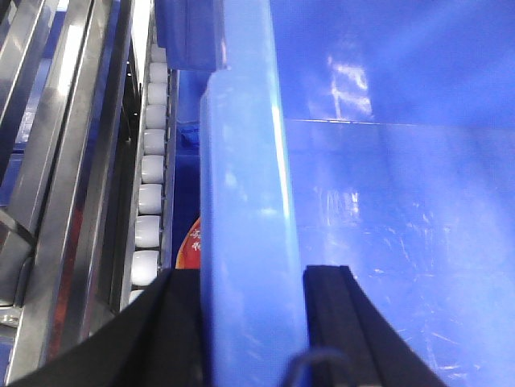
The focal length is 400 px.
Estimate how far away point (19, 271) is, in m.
0.311
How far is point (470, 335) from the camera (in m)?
0.268
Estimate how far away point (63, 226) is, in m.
0.351
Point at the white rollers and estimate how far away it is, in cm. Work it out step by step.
Location: (151, 169)
Endpoints: (152, 156), (152, 183)
Size in pixels = 183 - 156 = 27 px
True size ~ 2.9 cm
Distance = focal length * true size / size in pixels = 400 * 2.9 / 27 = 43.0 cm
